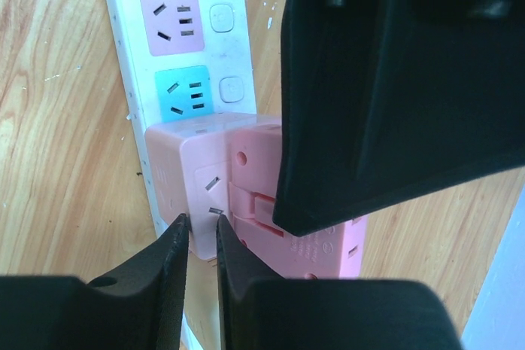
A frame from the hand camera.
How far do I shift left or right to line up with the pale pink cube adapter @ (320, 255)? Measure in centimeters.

Right 4.3 centimeters.

